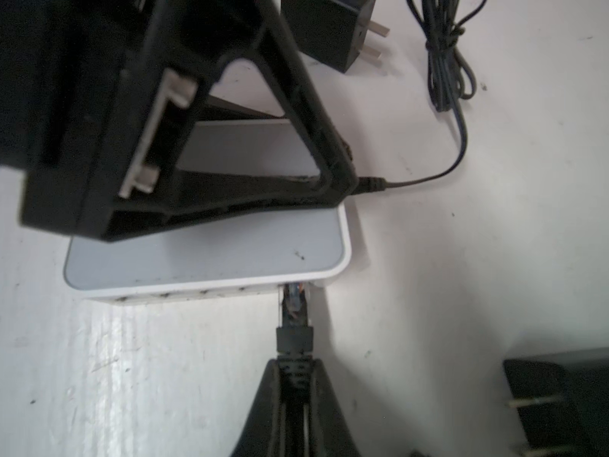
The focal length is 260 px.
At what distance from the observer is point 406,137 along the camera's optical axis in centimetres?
14.8

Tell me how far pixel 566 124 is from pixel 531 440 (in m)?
0.168

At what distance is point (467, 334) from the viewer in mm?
112

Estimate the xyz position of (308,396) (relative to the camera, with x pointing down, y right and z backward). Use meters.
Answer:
(0.051, 0.001, -0.084)

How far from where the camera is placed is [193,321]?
102 millimetres

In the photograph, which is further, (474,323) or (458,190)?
(458,190)

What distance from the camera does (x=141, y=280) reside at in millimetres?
86

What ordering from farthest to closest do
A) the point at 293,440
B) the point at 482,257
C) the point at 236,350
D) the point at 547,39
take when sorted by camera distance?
the point at 547,39 → the point at 482,257 → the point at 236,350 → the point at 293,440

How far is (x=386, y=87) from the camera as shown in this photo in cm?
16.1

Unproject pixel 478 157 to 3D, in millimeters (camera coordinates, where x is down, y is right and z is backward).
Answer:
(-38, 97, -147)

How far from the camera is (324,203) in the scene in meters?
0.101

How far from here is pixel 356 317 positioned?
11.0 centimetres

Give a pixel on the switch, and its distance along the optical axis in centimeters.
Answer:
[208, 253], 9.0 centimeters

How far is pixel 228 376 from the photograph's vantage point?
0.318ft

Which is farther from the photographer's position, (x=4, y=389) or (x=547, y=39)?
(x=547, y=39)

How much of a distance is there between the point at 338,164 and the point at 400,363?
0.078 meters

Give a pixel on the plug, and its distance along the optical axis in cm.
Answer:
(294, 312), 9.3 cm

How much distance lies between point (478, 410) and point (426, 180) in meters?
0.096

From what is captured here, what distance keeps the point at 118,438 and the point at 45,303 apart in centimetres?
5.8
